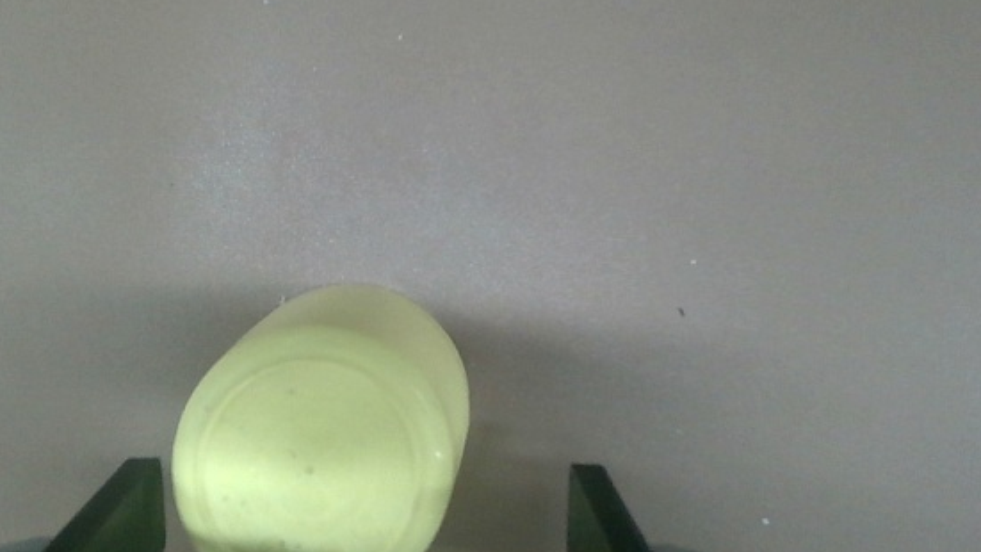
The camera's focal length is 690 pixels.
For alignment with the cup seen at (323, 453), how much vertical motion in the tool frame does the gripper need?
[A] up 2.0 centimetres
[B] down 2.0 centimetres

A

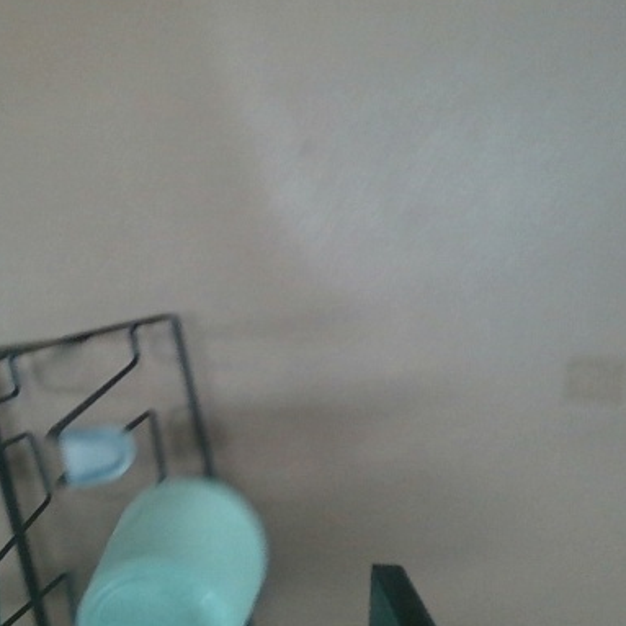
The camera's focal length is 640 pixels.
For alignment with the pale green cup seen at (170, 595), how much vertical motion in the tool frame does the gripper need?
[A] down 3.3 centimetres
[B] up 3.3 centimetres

A

